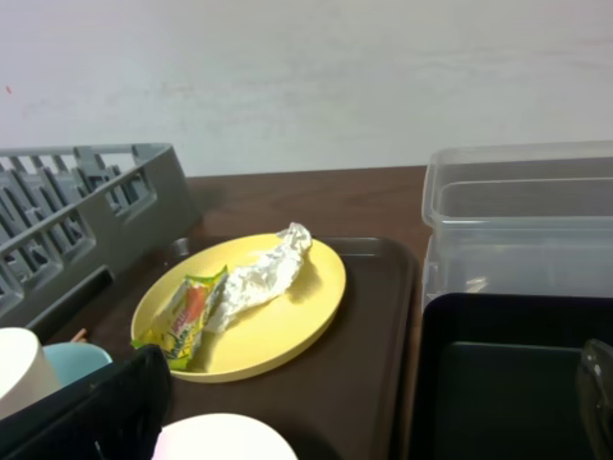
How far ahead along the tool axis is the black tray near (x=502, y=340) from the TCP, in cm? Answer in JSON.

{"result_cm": 17.5}

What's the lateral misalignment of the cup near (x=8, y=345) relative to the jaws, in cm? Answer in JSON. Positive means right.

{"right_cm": -21.6}

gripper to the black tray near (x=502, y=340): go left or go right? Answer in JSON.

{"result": "right"}

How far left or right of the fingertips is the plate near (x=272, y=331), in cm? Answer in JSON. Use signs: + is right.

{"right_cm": -7.7}

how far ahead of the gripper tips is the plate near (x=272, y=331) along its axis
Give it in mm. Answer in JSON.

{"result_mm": 206}

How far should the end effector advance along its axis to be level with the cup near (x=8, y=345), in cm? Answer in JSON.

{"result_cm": 12.3}

